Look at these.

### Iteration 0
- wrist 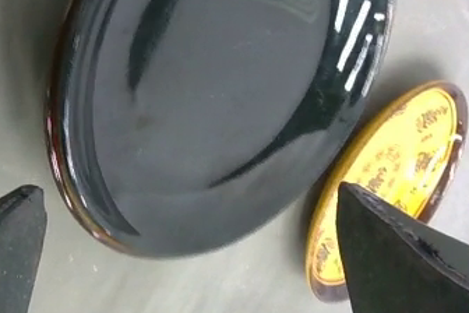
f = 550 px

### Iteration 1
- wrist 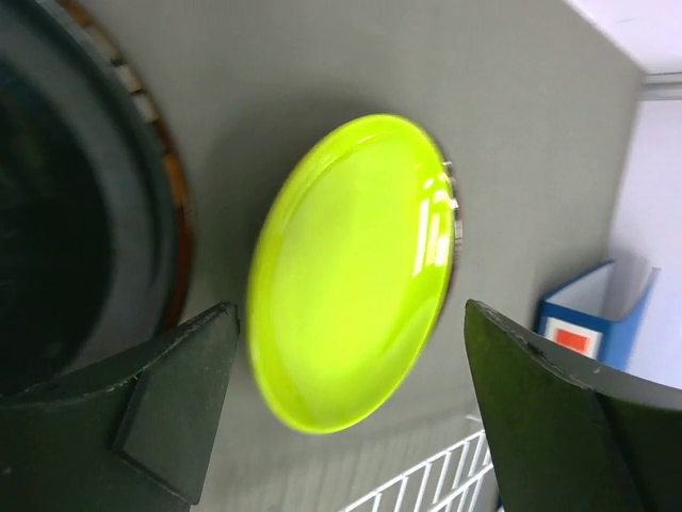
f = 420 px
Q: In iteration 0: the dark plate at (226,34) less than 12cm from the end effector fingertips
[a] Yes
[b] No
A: a
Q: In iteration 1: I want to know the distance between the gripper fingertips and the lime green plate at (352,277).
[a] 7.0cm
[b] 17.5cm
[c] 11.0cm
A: a
